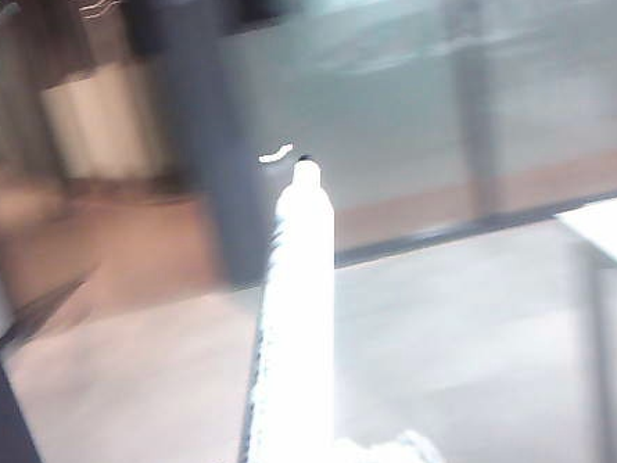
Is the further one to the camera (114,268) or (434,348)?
(114,268)

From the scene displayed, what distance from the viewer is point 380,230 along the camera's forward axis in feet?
9.293

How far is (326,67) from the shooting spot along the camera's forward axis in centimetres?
259.4

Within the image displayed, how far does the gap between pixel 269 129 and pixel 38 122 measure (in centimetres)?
97.7

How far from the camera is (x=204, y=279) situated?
292.7 cm

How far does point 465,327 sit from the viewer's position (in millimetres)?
2181

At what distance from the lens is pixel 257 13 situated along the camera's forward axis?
2509mm

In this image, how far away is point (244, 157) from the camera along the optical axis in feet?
8.755

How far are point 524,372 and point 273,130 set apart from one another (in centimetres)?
140.8

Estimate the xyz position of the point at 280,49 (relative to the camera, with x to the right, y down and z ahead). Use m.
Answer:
(-0.111, -0.735, 2.557)

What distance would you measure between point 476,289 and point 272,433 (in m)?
2.447

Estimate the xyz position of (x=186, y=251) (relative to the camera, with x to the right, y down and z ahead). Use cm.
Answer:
(-55.1, 9.1, 289.0)

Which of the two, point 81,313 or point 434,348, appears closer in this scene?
point 434,348

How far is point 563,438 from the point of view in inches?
60.89

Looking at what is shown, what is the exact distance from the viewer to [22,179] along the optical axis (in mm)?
2806

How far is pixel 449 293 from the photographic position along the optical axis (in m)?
2.458

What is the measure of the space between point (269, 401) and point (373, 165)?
266.6 centimetres

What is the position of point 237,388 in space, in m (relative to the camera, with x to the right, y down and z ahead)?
(-0.224, 0.502, 2.023)

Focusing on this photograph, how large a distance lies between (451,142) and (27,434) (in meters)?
2.655

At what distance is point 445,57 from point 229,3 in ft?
2.955
